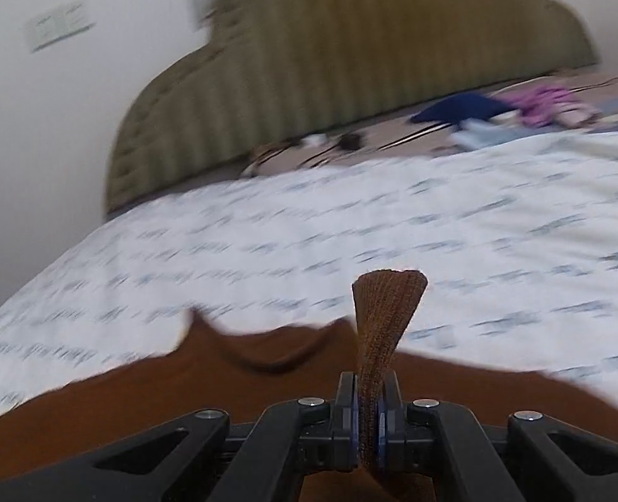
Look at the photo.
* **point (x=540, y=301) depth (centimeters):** 32
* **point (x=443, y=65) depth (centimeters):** 146
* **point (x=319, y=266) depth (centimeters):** 46
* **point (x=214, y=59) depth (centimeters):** 116
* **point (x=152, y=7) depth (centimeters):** 109
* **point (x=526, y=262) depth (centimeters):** 37
